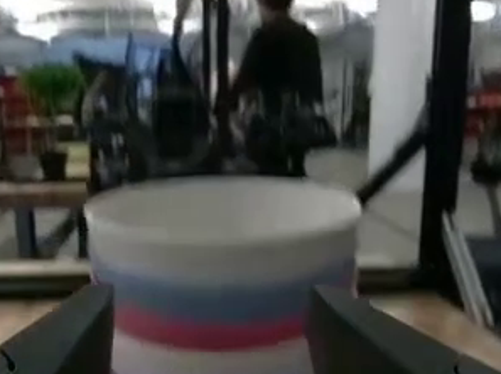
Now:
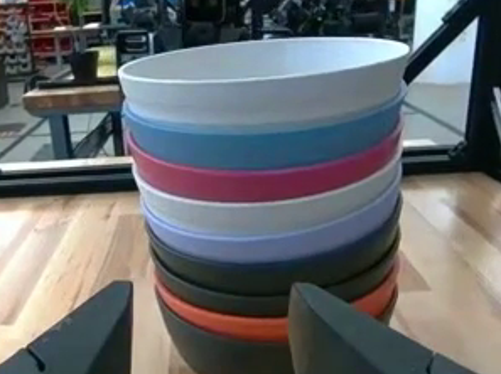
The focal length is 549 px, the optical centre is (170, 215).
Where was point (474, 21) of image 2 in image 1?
[423, 149]
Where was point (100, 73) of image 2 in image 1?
[69, 171]
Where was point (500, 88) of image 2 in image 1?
[448, 215]
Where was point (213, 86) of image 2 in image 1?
[178, 242]
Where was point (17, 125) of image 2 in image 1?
out of view
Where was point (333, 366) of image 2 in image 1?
on the gripper
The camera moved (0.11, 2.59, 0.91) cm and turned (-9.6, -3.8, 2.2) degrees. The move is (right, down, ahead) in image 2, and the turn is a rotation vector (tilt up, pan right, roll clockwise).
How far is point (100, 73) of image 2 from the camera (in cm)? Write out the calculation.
Match in image 1: (69, 171)
Lens distortion: small
Corrected for the turn = (69, 171) rotated by (9.6, 3.8, -2.2) degrees = (101, 81)
Parallax in y = 81 − 73 = 8 px, too small to triangulate
Depth by eye ≈ 208.4 cm
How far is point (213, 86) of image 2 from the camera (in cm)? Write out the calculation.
Match in image 1: (178, 242)
Lens distortion: small
Corrected for the turn = (178, 242) rotated by (9.6, 3.8, -2.2) degrees = (214, 149)
Parallax in y = 149 − 86 = 63 px
Pixels from centre = 149 − 215 = -66 px
Depth = (focal length × move down − pixels from centre × move ahead) / parallax = (549 × 2.59 − (-66) × 0.91) / 63 = (1421.91 − (-60.06)) / 63 = 1481.97 / 63 = 23.5 cm
